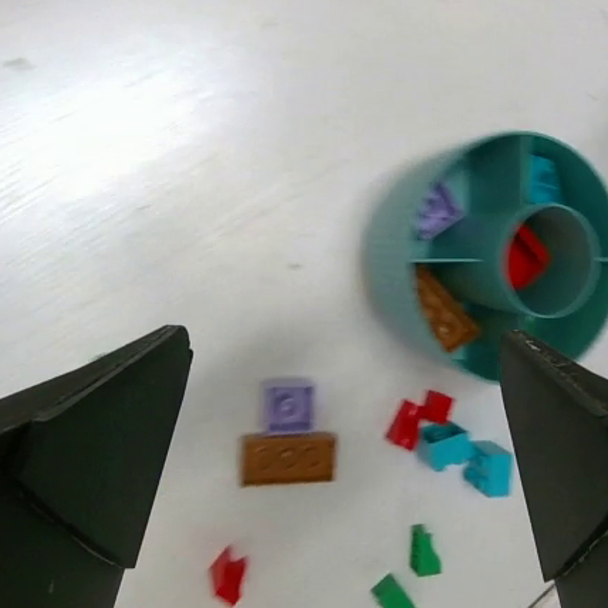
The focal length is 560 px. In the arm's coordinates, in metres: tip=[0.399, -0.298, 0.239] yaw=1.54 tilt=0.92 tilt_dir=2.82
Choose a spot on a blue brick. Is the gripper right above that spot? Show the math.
Blue brick: pixel (443, 446)
Where the gripper would land: (230, 297)
Gap right in the image ≈ 0.141 m
Gap up in the image ≈ -0.104 m
Image right, in the arm's axes = (cos(yaw), sin(yaw)) = (cos(1.54), sin(1.54)) = (0.031, 1.000)
Image up, in the arm's axes = (-sin(yaw), cos(yaw)) = (-1.000, 0.031)
Move = gap right · image right + gap up · image up = 0.141 · (0.031, 1.000) + (-0.104) · (-1.000, 0.031) = (0.108, 0.138) m
Target = tip + move = (0.399, -0.298) + (0.108, 0.138) = (0.507, -0.160) m
Distance to move = √(0.108² + 0.138²) = 0.175 m
Lined up (within 0.02 m)? 0.175 ≥ 0.02, so no
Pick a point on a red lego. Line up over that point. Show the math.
Red lego: pixel (228, 570)
Where the gripper would land: (230, 297)
Gap right in the image ≈ -0.004 m
Gap up in the image ≈ -0.175 m
Image right, in the arm's axes = (cos(yaw), sin(yaw)) = (cos(1.54), sin(1.54)) = (0.031, 1.000)
Image up, in the arm's axes = (-sin(yaw), cos(yaw)) = (-1.000, 0.031)
Move = gap right · image right + gap up · image up = -0.004 · (0.031, 1.000) + (-0.175) · (-1.000, 0.031) = (0.175, -0.009) m
Target = tip + move = (0.399, -0.298) + (0.175, -0.009) = (0.574, -0.307) m
Distance to move = √(0.175² + (-0.009)²) = 0.175 m
Lined up before moving (within 0.02 m)? 0.175 ≥ 0.02, so no
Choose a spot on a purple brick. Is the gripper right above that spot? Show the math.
Purple brick: pixel (289, 399)
Where the gripper would land: (230, 297)
Gap right in the image ≈ 0.034 m
Gap up in the image ≈ -0.065 m
Image right, in the arm's axes = (cos(yaw), sin(yaw)) = (cos(1.54), sin(1.54)) = (0.031, 1.000)
Image up, in the arm's axes = (-sin(yaw), cos(yaw)) = (-1.000, 0.031)
Move = gap right · image right + gap up · image up = 0.034 · (0.031, 1.000) + (-0.065) · (-1.000, 0.031) = (0.066, 0.032) m
Target = tip + move = (0.399, -0.298) + (0.066, 0.032) = (0.465, -0.266) m
Distance to move = √(0.066² + 0.032²) = 0.073 m
Lined up (within 0.02 m)? 0.073 ≥ 0.02, so no
